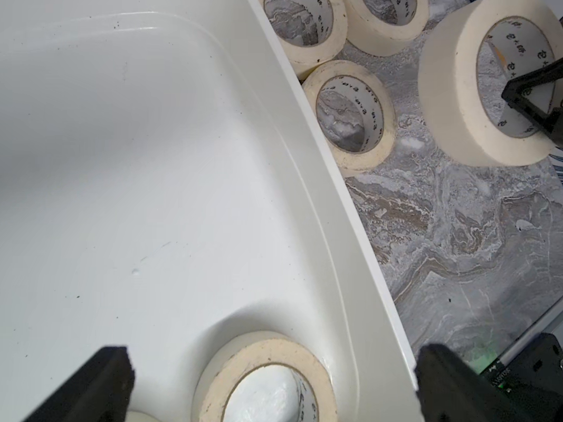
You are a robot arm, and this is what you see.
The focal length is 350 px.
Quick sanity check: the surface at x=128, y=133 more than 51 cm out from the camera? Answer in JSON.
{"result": false}
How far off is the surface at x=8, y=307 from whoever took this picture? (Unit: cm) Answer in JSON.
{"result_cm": 27.2}
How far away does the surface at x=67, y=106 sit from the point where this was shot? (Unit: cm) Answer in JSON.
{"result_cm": 29.9}
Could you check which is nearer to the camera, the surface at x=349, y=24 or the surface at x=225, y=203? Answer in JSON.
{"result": "surface at x=225, y=203"}
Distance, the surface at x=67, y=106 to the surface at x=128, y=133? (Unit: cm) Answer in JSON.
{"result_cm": 5.5}
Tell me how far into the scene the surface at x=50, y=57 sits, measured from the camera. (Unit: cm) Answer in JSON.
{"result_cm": 29.8}
